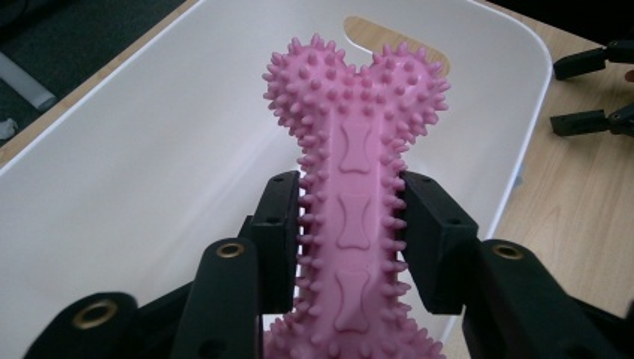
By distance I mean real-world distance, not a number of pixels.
d(point (x=320, y=289), point (x=88, y=189)): 6.3 in
depth of point (x=598, y=226): 10.9 in
which farther point (x=88, y=189) or point (x=527, y=18): point (x=527, y=18)
less depth (point (x=242, y=299) vs point (x=320, y=289)): point (x=242, y=299)
lens-to-point (x=346, y=78) distance: 3.6 in
point (x=242, y=190) distance to camera: 11.0 in
